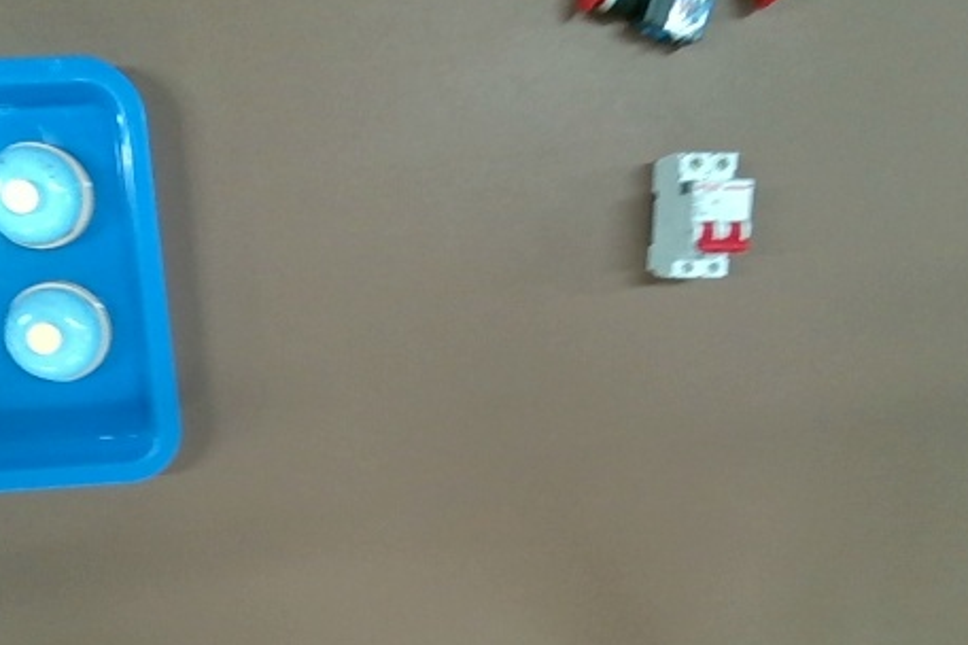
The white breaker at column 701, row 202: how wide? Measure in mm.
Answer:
61
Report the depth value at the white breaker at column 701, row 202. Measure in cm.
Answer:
49.3
